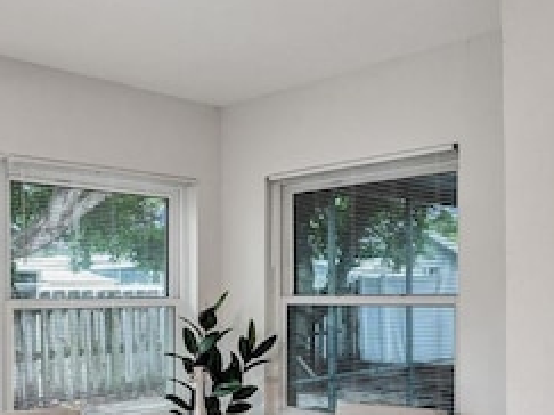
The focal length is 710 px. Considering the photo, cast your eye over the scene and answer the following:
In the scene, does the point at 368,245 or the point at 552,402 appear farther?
the point at 368,245

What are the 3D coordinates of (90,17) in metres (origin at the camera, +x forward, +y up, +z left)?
(3.45, 0.90, 0.91)

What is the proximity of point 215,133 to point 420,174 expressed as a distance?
5.29 ft

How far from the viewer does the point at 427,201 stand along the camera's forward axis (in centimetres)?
414

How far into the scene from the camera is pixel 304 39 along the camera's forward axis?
3873 mm

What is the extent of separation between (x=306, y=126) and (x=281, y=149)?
238 mm

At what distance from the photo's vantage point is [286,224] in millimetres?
4861

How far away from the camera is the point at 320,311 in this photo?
4576 millimetres

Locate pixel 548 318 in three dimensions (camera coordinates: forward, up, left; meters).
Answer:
(2.87, -0.45, -1.06)

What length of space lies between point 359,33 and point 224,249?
1887 mm

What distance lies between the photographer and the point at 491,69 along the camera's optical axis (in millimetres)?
3829

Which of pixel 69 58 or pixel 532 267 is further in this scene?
pixel 69 58

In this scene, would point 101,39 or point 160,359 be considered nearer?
point 101,39

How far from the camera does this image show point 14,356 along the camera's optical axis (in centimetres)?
392

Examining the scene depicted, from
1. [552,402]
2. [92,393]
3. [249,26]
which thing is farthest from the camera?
[92,393]

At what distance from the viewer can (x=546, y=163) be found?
9.69ft

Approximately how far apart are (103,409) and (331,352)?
1507 mm

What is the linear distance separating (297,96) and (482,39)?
125 cm

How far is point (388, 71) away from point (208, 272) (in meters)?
1.79

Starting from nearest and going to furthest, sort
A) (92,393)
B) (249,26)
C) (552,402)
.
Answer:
(552,402) < (249,26) < (92,393)

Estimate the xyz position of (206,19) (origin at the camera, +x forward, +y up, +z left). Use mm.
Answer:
(3534, 894, 355)

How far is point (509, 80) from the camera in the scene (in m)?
3.09

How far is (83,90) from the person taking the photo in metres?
4.34
